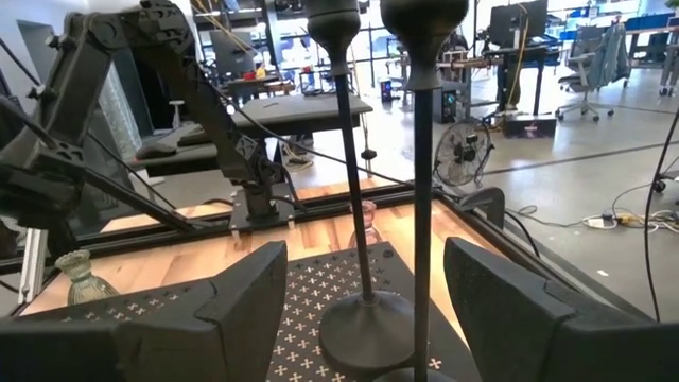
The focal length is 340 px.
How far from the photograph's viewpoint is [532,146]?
3.766 metres

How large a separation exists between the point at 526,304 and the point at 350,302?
168 millimetres

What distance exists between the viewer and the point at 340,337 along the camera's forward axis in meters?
0.211

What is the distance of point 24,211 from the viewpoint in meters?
0.317

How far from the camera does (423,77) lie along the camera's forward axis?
0.097m

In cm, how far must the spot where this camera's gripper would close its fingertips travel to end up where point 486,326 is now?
3.9

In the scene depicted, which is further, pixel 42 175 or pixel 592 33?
pixel 592 33

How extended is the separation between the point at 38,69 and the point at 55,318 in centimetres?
536.9

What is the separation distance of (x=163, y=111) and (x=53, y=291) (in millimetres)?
5466

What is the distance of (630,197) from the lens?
8.226 ft

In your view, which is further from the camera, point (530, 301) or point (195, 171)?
point (195, 171)

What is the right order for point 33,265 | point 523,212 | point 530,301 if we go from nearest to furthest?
point 530,301 → point 33,265 → point 523,212

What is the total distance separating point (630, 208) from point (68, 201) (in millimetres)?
3083

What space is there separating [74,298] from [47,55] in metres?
5.296

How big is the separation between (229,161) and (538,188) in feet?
9.537

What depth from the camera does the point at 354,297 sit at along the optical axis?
9.15 inches

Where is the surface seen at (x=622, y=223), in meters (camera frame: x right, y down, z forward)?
(1.864, 0.192, 2.215)

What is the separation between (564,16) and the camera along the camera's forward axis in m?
4.799

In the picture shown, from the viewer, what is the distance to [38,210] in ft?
1.065

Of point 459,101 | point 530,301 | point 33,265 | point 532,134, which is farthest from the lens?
point 459,101

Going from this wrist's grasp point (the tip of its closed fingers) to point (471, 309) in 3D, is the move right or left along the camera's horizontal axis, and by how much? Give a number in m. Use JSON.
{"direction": "right", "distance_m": 0.025}

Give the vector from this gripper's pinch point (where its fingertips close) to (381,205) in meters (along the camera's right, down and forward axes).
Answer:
(0.085, 0.006, 0.617)

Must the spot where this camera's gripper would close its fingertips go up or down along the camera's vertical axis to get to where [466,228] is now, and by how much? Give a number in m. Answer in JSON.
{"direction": "down", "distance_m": 0.043}

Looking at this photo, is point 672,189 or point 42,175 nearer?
point 42,175

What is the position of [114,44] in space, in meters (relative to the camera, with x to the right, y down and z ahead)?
(-0.249, -0.168, 0.383)

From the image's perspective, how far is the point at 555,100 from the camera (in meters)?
4.894

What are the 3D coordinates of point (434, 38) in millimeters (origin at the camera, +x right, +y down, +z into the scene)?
(27, -43, 94)
